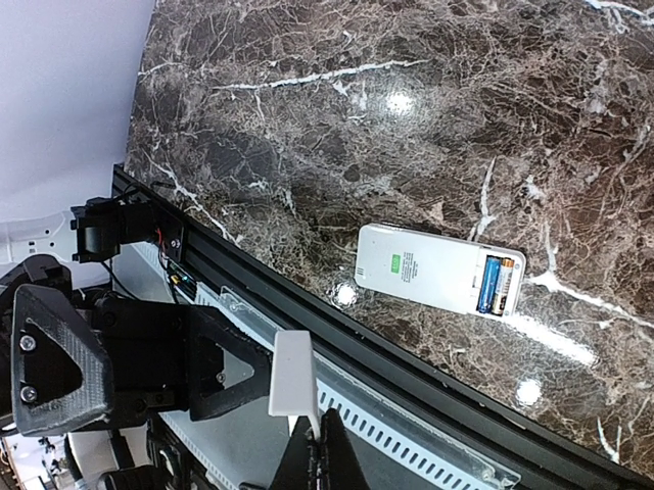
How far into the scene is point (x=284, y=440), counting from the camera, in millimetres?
approx. 419 mm

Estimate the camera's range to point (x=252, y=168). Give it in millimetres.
approx. 383 mm

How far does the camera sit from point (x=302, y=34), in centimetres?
approx. 31.6 cm

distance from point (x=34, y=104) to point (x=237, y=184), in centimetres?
approx. 43.8 cm

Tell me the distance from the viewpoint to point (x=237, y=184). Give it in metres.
approx. 0.402 m

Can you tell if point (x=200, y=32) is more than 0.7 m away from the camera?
no

